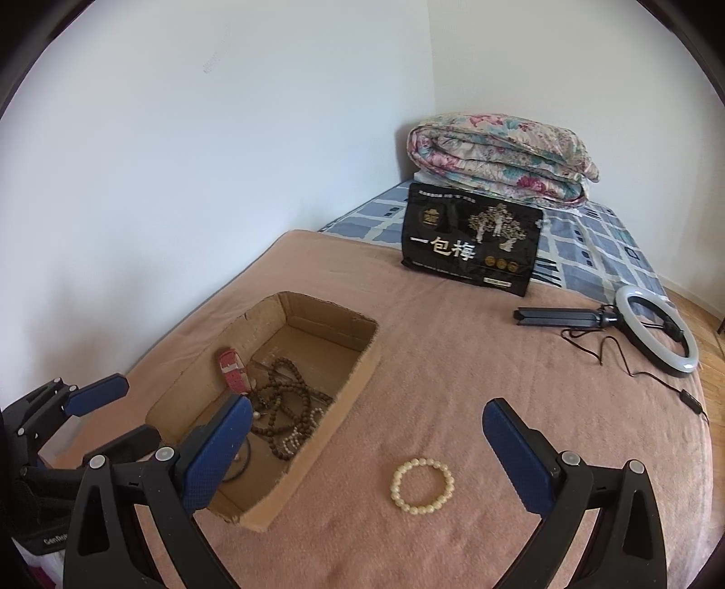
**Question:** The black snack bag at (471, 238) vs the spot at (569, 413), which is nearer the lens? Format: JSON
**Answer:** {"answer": "spot at (569, 413)"}

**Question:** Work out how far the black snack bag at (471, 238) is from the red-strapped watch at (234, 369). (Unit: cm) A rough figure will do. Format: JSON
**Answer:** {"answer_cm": 40}

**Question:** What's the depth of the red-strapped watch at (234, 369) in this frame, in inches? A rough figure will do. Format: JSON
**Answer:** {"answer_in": 11}

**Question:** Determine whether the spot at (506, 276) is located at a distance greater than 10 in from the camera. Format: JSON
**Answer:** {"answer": true}

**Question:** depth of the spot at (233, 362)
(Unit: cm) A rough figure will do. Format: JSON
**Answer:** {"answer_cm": 28}

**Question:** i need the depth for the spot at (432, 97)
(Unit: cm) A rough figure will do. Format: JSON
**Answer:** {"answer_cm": 109}

